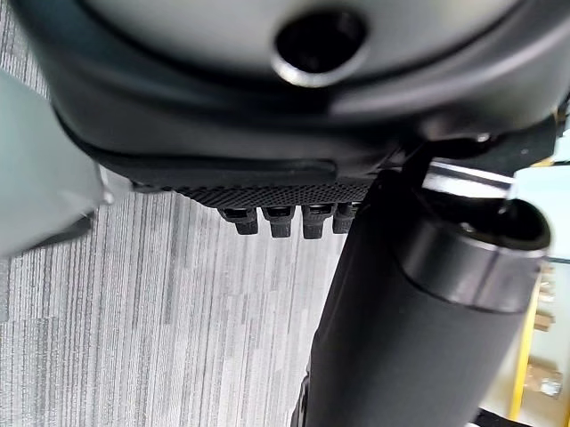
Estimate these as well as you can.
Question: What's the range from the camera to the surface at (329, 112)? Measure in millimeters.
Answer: I'd estimate 49 millimeters.

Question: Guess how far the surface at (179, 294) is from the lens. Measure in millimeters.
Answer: 701 millimeters.

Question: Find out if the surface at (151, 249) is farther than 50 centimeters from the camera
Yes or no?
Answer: yes

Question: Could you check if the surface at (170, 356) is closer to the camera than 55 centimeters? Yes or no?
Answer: no

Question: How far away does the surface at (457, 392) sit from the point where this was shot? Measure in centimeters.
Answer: I'd say 6.7 centimeters.

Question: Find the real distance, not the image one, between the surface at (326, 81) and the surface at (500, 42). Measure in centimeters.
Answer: approx 2.5 centimeters

